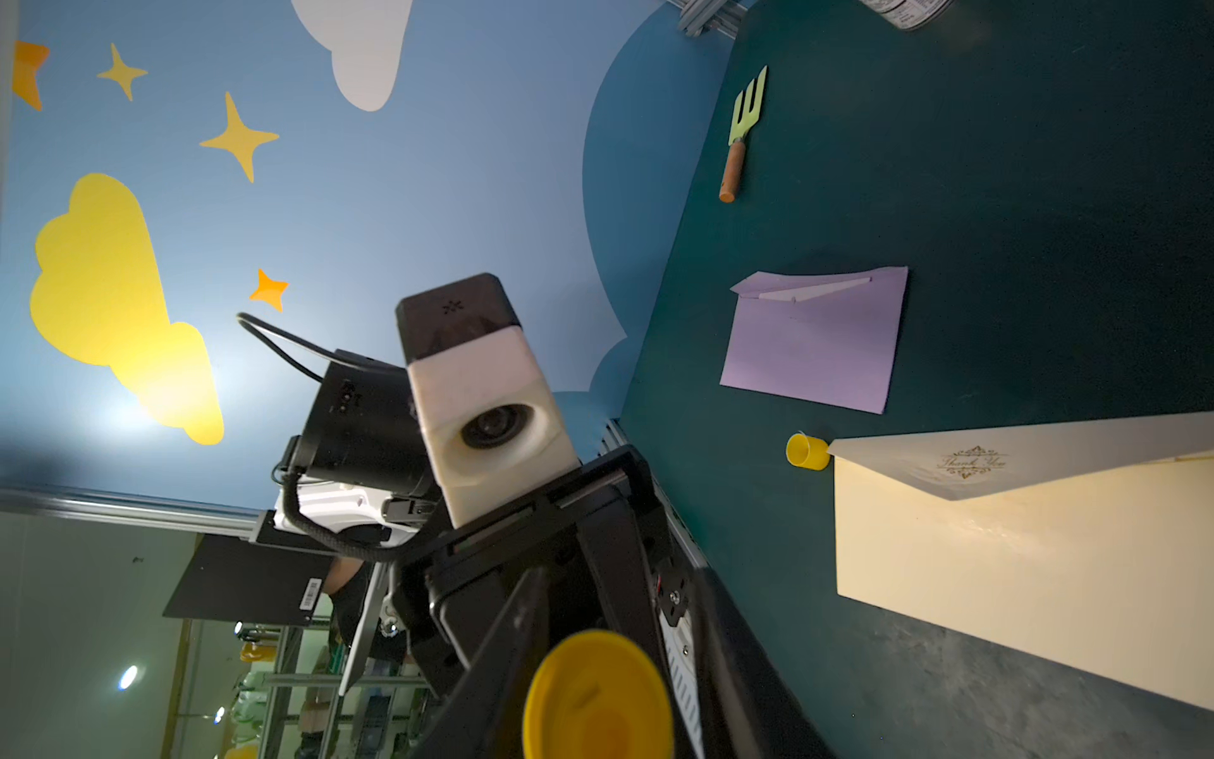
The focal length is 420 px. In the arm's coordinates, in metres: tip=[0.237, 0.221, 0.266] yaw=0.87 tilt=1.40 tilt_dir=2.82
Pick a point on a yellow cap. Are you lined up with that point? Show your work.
Yellow cap: pixel (596, 713)
Going straight down, the gripper lands at: (1191, 669)
Error right in the image ≈ 0.002 m
Error up in the image ≈ -0.018 m
Image right, in the arm's axes = (cos(yaw), sin(yaw)) = (cos(0.87), sin(0.87)) = (0.645, 0.764)
Image up, in the arm's axes = (-sin(yaw), cos(yaw)) = (-0.764, 0.645)
Move = error right × image right + error up × image up = 0.002 × (0.645, 0.764) + (-0.018) × (-0.764, 0.645) = (0.015, -0.010) m
New position = tip + move = (0.237, 0.221) + (0.015, -0.010) = (0.252, 0.211) m
Length of the move = √(0.015² + (-0.010)²) = 0.018 m
Lined up (within 0.02 m)? 0.018 < 0.02, so yes
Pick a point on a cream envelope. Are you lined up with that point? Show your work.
Cream envelope: pixel (1034, 536)
Going straight down, the gripper lands at: (1191, 669)
Error right in the image ≈ -0.024 m
Error up in the image ≈ 0.057 m
Image right, in the arm's axes = (cos(yaw), sin(yaw)) = (cos(0.87), sin(0.87)) = (0.645, 0.764)
Image up, in the arm's axes = (-sin(yaw), cos(yaw)) = (-0.764, 0.645)
Move = error right × image right + error up × image up = -0.024 × (0.645, 0.764) + 0.057 × (-0.764, 0.645) = (-0.059, 0.018) m
New position = tip + move = (0.237, 0.221) + (-0.059, 0.018) = (0.178, 0.239) m
Length of the move = √((-0.059)² + 0.018²) = 0.062 m
Lined up (within 0.02 m)? 0.062 ≥ 0.02, so no
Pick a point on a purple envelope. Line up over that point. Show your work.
Purple envelope: pixel (815, 327)
Going straight down, the gripper lands at: (1191, 669)
Error right in the image ≈ -0.092 m
Error up in the image ≈ 0.258 m
Image right, in the arm's axes = (cos(yaw), sin(yaw)) = (cos(0.87), sin(0.87)) = (0.645, 0.764)
Image up, in the arm's axes = (-sin(yaw), cos(yaw)) = (-0.764, 0.645)
Move = error right × image right + error up × image up = -0.092 × (0.645, 0.764) + 0.258 × (-0.764, 0.645) = (-0.256, 0.096) m
New position = tip + move = (0.237, 0.221) + (-0.256, 0.096) = (-0.019, 0.317) m
Length of the move = √((-0.256)² + 0.096²) = 0.273 m
Already lined up (within 0.02 m)? 0.273 ≥ 0.02, so no
